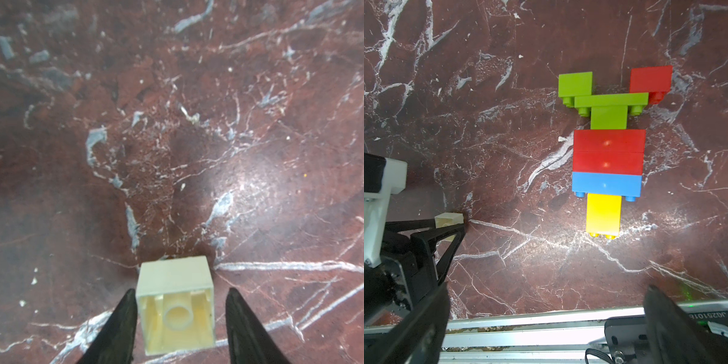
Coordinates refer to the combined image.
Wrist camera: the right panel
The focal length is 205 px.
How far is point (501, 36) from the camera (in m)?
0.241
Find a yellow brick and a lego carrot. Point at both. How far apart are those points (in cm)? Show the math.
Yellow brick: at (603, 214), depth ≈ 20.2 cm
Lego carrot: at (607, 158), depth ≈ 19.3 cm
Difference in the image plane ≈ 5.1 cm
Depth difference = 20.2 − 19.3 = 0.9 cm
Total distance = √(difference in the image plane² + depth difference²) = √(5.1² + 0.9²) = 5.2 cm
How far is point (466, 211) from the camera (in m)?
0.293
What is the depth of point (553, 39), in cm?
22.4
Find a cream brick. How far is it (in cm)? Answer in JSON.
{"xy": [447, 220], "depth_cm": 28.0}
